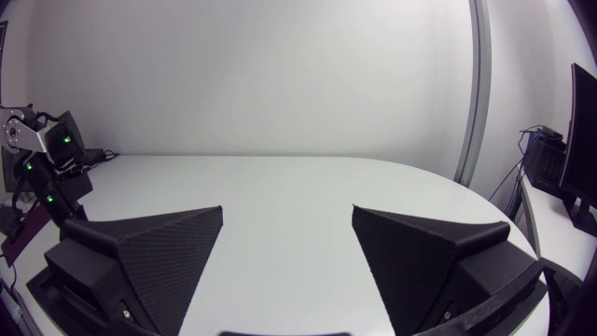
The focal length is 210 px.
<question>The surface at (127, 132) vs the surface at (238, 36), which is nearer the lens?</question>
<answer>the surface at (238, 36)</answer>
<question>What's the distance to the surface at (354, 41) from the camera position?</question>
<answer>about 624 mm</answer>
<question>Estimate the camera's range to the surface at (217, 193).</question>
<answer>about 560 mm</answer>
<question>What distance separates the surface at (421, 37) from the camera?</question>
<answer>about 583 mm</answer>
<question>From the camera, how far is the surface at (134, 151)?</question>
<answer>about 857 mm</answer>
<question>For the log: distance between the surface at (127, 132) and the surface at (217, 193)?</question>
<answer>about 692 mm</answer>
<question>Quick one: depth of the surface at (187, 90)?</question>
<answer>about 727 mm</answer>
